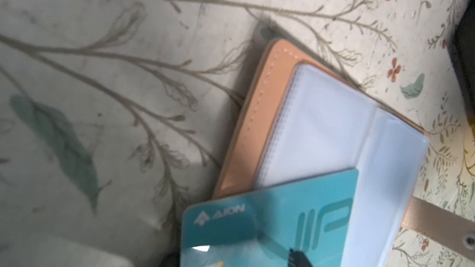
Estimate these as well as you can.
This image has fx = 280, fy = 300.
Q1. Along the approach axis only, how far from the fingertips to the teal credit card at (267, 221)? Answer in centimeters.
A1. I'd say 1.4 centimeters.

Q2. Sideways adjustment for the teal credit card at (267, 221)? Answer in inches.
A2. 0.5 inches right, more or less.

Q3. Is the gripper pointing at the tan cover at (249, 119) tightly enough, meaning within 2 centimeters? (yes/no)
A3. no

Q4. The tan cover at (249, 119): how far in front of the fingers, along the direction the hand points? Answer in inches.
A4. That'd be 0.8 inches.

